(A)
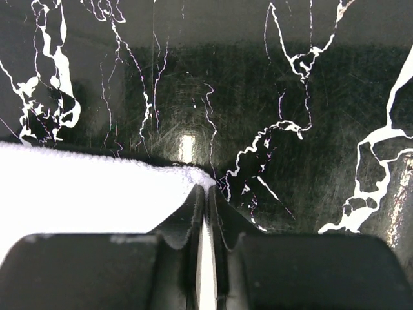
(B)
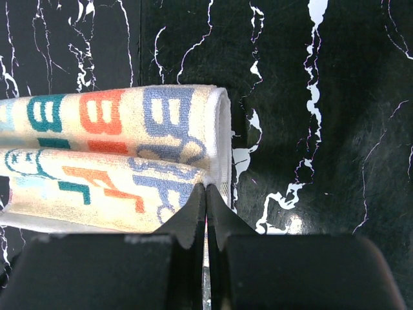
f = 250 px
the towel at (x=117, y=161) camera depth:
16.5cm
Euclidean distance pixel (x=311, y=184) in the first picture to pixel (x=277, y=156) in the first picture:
2.4cm
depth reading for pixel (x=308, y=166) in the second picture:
16.9cm
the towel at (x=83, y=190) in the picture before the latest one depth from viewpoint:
17.7cm
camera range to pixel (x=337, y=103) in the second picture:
15.5cm
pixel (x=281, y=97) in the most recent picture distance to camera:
16.6cm
